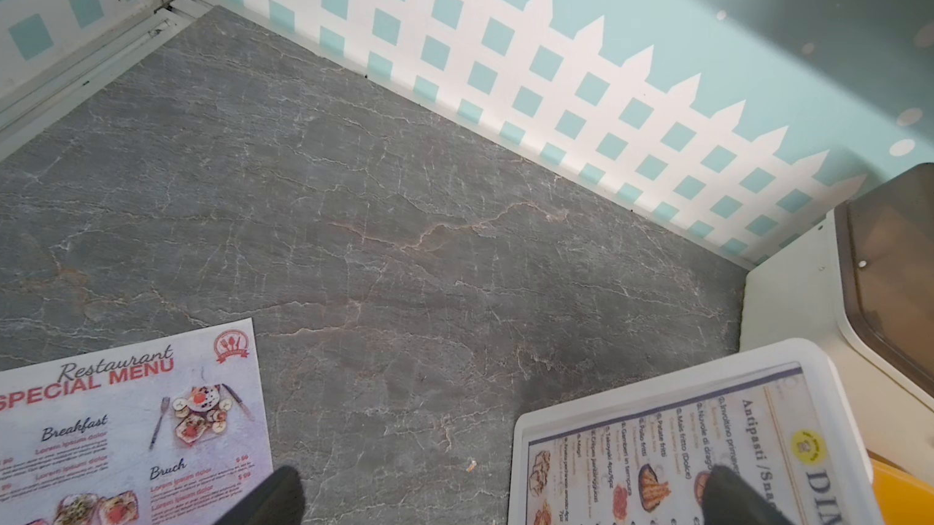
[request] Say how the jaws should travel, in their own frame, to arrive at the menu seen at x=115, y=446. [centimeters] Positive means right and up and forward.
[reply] [-22.4, -11.3, 10.6]
